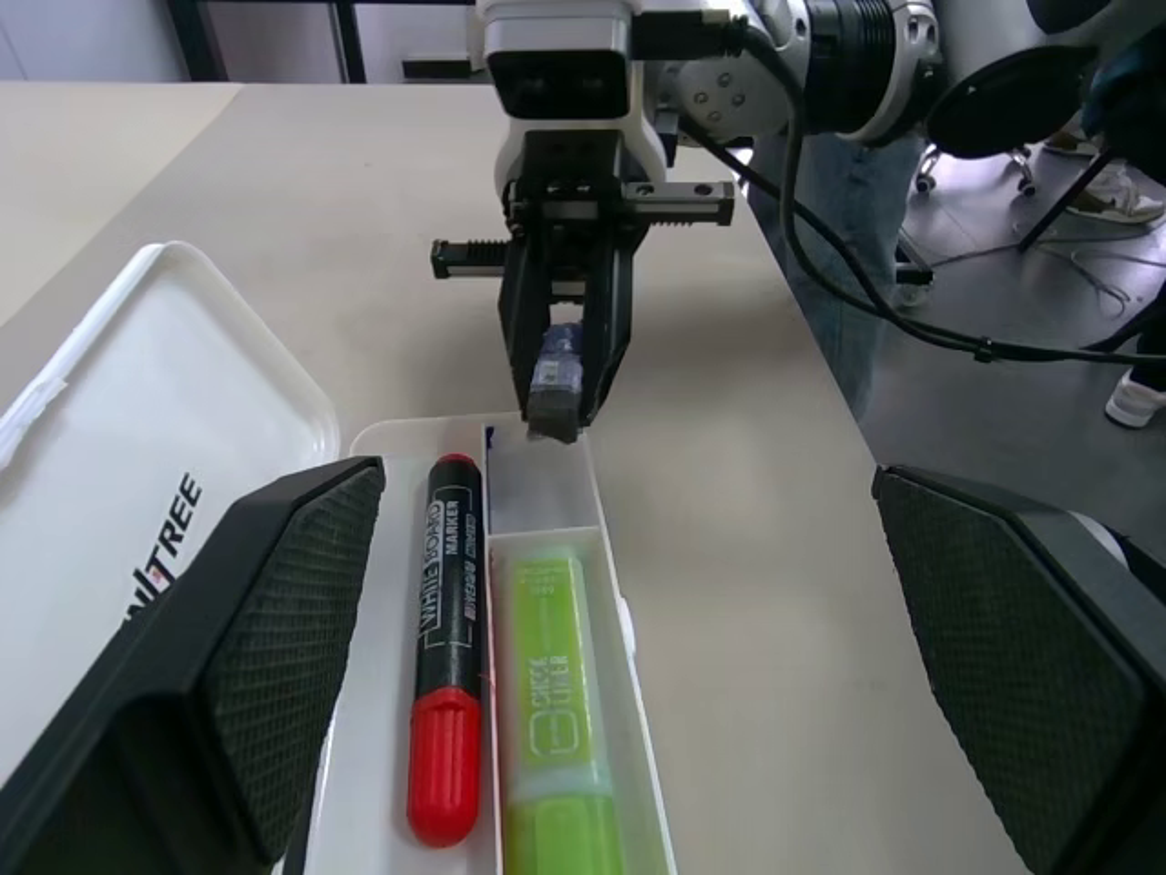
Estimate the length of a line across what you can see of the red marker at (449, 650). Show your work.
Physical span ≈ 1.8 cm
Endpoints: (417, 649), (481, 651)
Span in the image = √((481 − 417)² + (651 − 649)²) = 64 px
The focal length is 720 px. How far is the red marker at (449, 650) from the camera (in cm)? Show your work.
Depth = focal length × physical span / span in the image = 720 × 1.8 / 64 = 20.2 cm
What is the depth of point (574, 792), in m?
0.18
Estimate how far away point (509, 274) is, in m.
0.25
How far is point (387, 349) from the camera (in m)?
0.34
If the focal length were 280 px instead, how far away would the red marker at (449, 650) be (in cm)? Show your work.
Depth = focal length × physical span / span in the image = 280 × 1.8 / 64 = 7.9 cm
